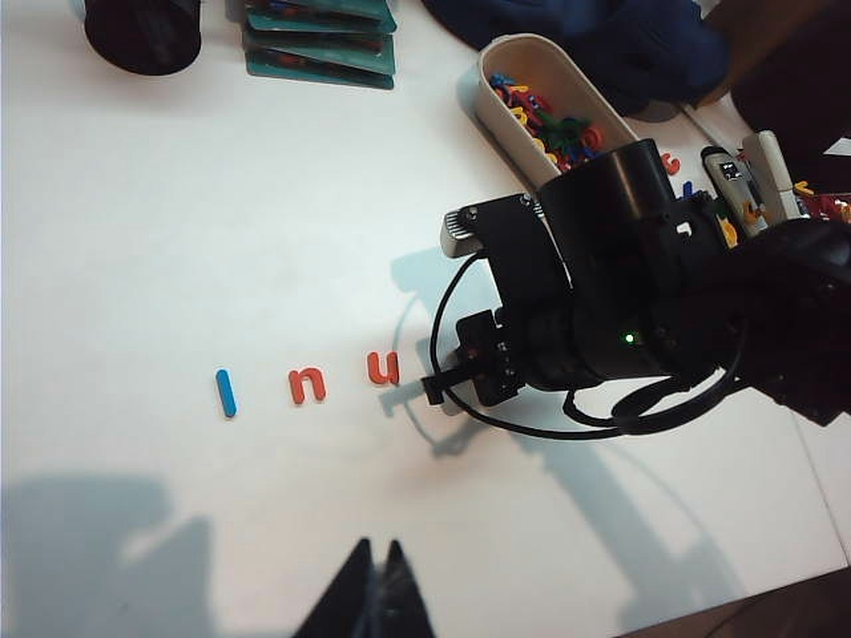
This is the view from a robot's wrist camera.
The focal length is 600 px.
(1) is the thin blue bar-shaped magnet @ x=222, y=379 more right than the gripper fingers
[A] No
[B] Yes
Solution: A
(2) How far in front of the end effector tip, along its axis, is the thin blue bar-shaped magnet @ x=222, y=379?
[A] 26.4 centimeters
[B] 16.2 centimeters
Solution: A
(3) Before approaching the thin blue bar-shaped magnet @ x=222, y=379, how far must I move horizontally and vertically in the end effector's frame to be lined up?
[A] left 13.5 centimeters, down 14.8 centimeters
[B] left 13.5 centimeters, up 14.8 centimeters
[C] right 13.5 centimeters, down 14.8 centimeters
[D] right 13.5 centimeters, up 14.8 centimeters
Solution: A
